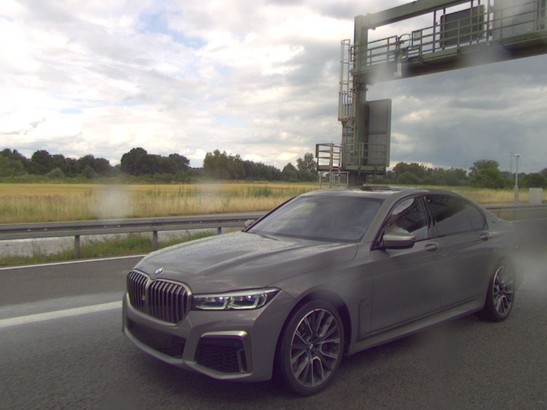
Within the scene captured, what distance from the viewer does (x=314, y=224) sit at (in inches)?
239

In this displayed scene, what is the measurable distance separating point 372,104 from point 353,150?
2301mm

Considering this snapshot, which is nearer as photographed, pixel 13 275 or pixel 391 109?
pixel 13 275

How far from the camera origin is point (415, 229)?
5142 mm

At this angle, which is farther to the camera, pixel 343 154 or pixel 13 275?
pixel 343 154

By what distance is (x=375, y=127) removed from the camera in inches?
912

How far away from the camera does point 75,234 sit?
1015cm

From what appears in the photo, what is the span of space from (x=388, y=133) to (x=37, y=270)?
17.9m

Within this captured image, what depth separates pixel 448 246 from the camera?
16.1 feet

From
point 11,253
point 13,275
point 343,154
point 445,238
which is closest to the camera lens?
point 445,238

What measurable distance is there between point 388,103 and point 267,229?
18604 mm

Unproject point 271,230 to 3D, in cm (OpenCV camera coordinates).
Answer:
(-3, 25, 495)

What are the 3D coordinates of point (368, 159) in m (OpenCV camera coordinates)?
(4.48, -2.09, 23.44)

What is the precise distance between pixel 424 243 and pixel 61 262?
6967 mm

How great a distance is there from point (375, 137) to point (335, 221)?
17.7 meters

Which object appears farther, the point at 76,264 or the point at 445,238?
the point at 76,264

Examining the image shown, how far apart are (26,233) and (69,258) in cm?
101

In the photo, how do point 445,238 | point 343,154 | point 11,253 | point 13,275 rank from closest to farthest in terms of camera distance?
point 445,238 < point 13,275 < point 11,253 < point 343,154

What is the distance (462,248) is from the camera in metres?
5.06

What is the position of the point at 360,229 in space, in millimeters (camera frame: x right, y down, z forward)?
(843, 231, 4869)

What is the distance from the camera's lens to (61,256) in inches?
403

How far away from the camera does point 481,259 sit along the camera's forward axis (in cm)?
534

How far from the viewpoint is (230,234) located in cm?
497
